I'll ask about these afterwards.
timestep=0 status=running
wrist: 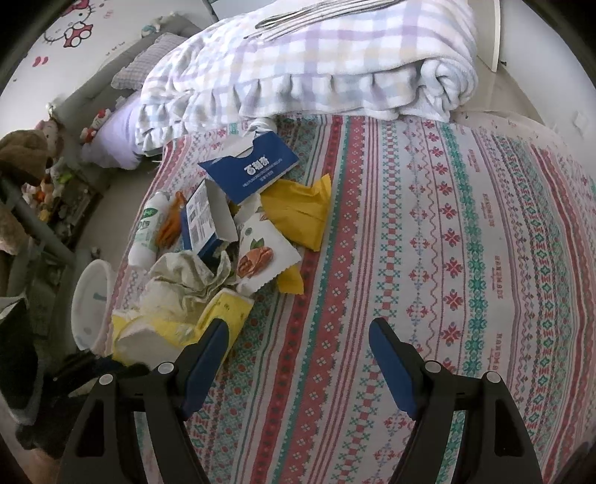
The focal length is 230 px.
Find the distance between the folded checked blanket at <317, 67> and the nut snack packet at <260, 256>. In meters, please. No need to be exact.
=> 0.21
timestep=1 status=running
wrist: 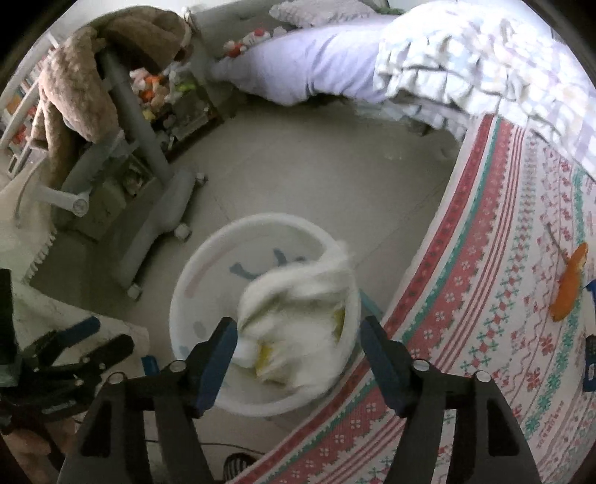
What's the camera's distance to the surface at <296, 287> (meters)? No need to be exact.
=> 0.17
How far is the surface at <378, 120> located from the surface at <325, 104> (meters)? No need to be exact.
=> 0.37
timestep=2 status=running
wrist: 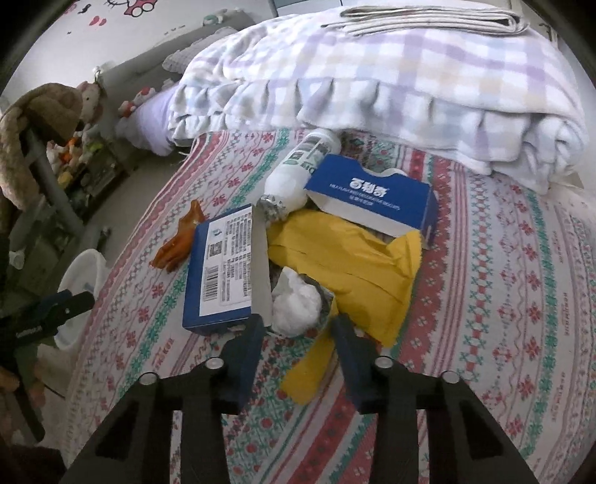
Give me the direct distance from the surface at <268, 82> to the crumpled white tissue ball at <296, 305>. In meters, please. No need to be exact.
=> 0.25
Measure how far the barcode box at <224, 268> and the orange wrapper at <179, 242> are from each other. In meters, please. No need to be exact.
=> 0.08
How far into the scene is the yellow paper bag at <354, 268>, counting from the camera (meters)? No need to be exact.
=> 0.14
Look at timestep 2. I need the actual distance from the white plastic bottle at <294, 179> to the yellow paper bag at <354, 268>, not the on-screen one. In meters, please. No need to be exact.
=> 0.08
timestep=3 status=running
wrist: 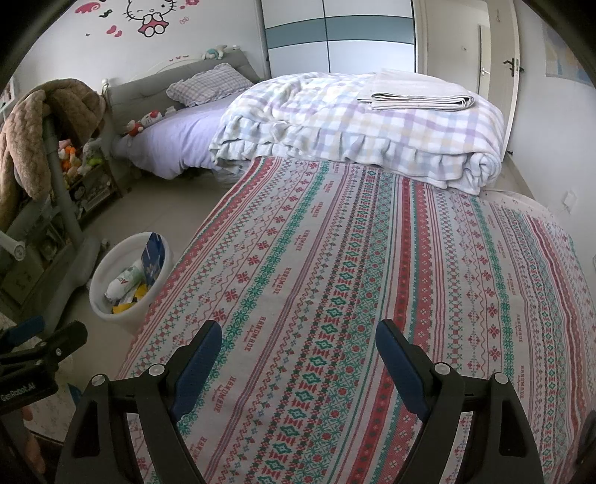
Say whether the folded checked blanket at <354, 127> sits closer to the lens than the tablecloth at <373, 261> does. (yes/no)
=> No.
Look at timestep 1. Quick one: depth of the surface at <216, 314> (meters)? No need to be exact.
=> 0.26
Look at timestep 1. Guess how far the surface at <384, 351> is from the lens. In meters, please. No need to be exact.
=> 0.08
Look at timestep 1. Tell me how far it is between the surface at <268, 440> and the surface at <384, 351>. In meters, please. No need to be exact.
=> 0.45
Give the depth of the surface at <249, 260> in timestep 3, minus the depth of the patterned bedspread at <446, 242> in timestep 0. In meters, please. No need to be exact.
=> 0.12
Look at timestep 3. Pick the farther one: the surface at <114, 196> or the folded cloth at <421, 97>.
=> surface at <114, 196>
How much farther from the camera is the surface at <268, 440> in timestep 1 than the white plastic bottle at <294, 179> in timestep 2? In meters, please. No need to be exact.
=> 0.20
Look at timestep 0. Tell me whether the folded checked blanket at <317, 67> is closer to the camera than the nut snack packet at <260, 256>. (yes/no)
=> No.
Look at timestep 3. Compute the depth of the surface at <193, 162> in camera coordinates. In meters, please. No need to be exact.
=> 0.75
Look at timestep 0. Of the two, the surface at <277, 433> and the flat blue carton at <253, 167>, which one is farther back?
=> flat blue carton at <253, 167>
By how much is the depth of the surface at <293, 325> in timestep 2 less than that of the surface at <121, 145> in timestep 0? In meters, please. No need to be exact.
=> 0.52
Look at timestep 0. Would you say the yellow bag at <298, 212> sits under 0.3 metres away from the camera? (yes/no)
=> Yes.
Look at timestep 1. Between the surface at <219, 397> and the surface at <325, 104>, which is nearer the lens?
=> surface at <219, 397>
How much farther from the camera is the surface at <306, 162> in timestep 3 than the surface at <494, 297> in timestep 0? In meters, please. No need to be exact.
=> 0.29
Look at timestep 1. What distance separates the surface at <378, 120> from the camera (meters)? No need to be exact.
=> 0.66
